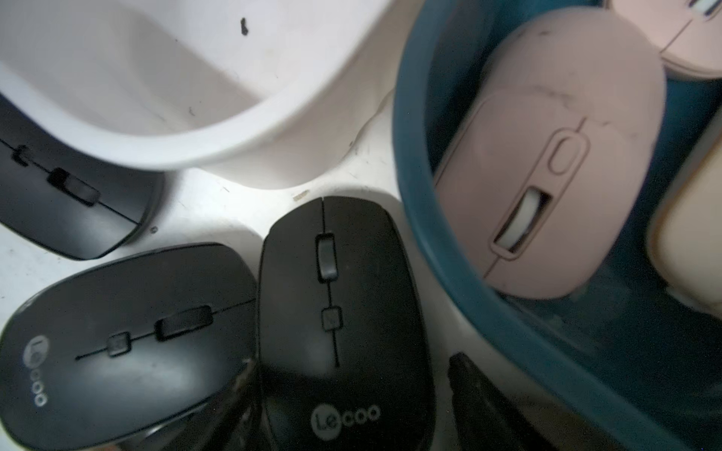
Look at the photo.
**Question:** how much sideways and how much vertical for the gripper to target the black mouse located at (340, 312)
Use inches.
**Answer:** Left: 0.3 inches, up: 1.1 inches

**Question:** How far off is the black mouse located at (340, 312) from whoever took this picture? Use inches.
**Answer:** About 3.2 inches

